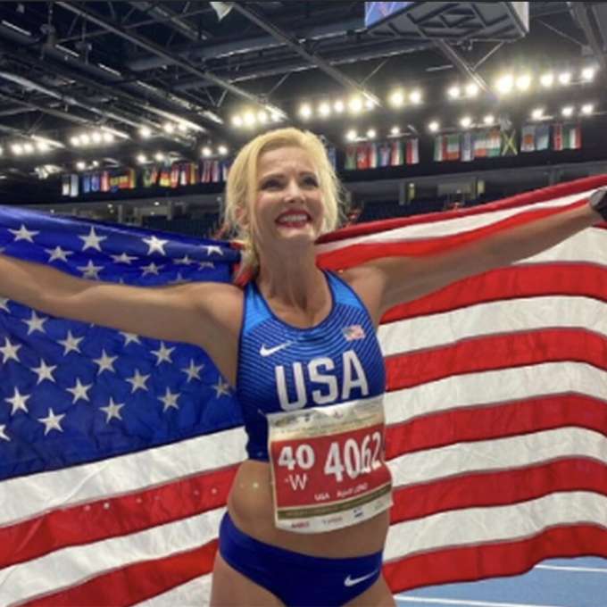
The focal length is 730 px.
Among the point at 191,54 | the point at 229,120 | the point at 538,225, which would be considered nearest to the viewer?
the point at 538,225

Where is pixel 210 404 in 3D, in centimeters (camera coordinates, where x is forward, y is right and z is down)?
(245, -32, 34)

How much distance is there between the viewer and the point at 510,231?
2180mm

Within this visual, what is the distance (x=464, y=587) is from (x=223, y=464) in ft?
9.51

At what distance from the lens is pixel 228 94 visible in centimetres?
1661

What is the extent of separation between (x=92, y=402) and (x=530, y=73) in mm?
12741

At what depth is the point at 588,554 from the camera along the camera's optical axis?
2.67 m

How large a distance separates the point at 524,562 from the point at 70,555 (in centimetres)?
164

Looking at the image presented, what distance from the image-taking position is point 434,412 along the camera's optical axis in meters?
2.75

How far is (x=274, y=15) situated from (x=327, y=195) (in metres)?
9.86

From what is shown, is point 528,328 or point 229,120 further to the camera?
point 229,120

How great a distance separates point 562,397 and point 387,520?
1.10 meters

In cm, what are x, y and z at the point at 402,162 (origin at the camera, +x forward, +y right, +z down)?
(1892, 257, -366)

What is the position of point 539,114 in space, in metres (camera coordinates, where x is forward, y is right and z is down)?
(16.27, 5.29, -4.23)

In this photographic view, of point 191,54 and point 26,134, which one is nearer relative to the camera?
point 191,54

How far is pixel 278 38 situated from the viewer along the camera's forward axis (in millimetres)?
11133

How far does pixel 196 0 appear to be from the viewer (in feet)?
35.2

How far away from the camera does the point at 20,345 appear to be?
7.22ft

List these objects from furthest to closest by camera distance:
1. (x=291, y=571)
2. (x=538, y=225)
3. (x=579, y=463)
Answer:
(x=579, y=463), (x=538, y=225), (x=291, y=571)

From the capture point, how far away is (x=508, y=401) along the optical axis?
2.73 metres

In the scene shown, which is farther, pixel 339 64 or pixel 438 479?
pixel 339 64

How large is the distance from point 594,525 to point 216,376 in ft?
4.88

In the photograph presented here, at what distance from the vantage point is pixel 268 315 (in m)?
1.84
